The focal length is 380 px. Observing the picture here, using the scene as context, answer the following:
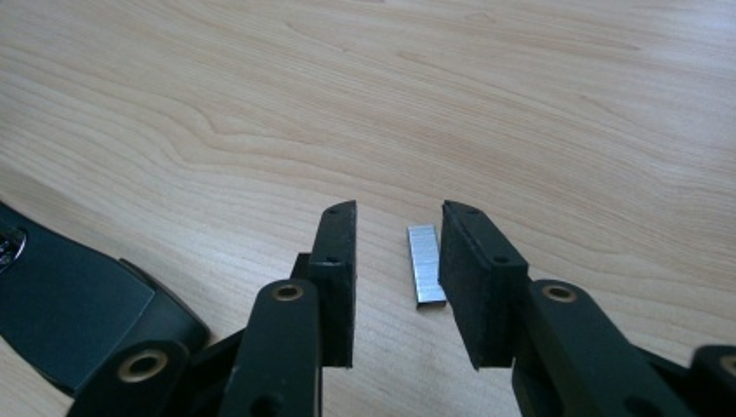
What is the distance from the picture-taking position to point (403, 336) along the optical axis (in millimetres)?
156

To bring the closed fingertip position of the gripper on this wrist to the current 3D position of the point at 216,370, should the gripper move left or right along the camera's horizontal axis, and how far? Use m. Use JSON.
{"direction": "left", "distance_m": 0.033}

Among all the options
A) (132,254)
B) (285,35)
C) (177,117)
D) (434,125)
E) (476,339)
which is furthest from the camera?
(285,35)

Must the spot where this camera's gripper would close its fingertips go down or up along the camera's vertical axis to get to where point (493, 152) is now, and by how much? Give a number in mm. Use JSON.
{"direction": "up", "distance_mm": 37}

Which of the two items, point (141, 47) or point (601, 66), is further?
point (141, 47)

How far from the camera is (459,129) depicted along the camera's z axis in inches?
8.41

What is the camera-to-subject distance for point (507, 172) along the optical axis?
0.641ft

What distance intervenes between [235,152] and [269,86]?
56mm

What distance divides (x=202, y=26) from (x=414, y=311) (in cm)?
26.7

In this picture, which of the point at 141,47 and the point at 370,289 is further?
the point at 141,47

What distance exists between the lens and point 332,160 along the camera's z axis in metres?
0.208

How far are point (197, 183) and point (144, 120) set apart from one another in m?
0.069

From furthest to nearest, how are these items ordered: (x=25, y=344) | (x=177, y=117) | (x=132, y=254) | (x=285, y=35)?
(x=285, y=35) → (x=177, y=117) → (x=132, y=254) → (x=25, y=344)

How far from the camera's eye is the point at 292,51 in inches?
10.37

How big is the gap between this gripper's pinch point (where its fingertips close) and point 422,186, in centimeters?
8.7

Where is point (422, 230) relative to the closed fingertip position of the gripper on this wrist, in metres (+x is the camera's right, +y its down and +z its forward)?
(0.016, 0.003, 0.058)

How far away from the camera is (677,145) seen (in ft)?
0.648

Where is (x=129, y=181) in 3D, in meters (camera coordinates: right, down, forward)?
(-0.134, -0.015, 0.212)

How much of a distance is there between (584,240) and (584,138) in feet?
0.211

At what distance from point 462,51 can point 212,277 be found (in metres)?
0.206

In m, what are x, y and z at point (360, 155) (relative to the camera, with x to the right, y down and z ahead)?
(-0.004, -0.029, 0.209)

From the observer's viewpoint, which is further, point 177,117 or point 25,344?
point 177,117

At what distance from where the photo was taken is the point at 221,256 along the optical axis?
0.182m

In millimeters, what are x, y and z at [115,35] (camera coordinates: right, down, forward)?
(-195, -133, 290)

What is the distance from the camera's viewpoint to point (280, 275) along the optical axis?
17.5 cm

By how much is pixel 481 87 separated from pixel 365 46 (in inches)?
3.39

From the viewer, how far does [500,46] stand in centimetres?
25.0
